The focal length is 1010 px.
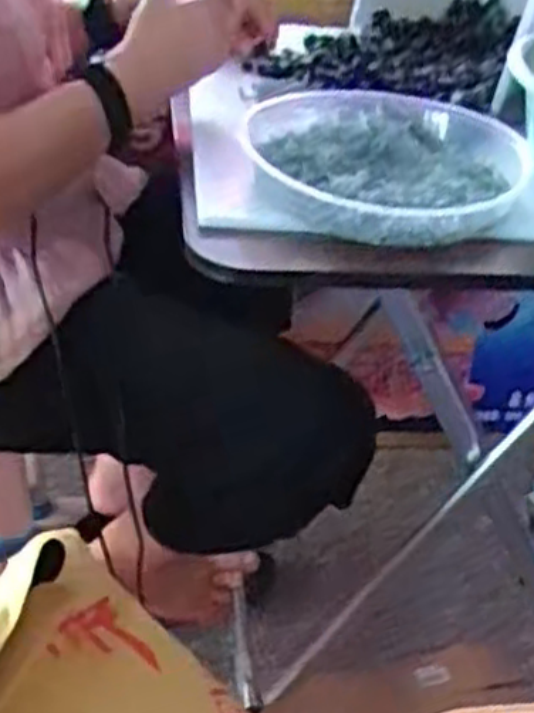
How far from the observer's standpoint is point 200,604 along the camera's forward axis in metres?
1.281

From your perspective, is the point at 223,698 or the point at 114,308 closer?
the point at 223,698

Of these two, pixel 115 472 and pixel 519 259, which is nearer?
pixel 519 259

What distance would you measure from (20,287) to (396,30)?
21.38 inches

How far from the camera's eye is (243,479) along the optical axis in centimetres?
108.1

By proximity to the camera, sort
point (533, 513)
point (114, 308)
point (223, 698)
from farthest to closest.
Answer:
point (533, 513) > point (114, 308) > point (223, 698)

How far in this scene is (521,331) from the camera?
159.1 centimetres

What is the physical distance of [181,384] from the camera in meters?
0.965

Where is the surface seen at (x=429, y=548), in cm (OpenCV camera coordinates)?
(23.9, 28.3, 145.8)

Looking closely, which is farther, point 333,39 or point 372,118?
point 333,39

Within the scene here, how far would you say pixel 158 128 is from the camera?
3.620 feet

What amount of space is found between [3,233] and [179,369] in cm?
20.7

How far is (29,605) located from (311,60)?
662 millimetres

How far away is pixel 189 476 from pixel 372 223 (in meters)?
0.410

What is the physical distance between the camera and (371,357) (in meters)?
1.483

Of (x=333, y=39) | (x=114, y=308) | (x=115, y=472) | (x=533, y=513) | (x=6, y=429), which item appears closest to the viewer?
(x=114, y=308)

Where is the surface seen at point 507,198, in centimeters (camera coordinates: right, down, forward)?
(18.9, -12.3, 80.4)

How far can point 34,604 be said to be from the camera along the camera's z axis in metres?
0.598

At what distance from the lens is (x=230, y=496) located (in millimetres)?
1090

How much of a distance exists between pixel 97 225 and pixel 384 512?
0.709 m

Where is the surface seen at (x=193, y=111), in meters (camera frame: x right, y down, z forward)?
(-0.066, -0.225, 1.003)

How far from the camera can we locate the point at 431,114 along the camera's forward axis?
90.2 cm

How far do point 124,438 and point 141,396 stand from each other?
5.8cm
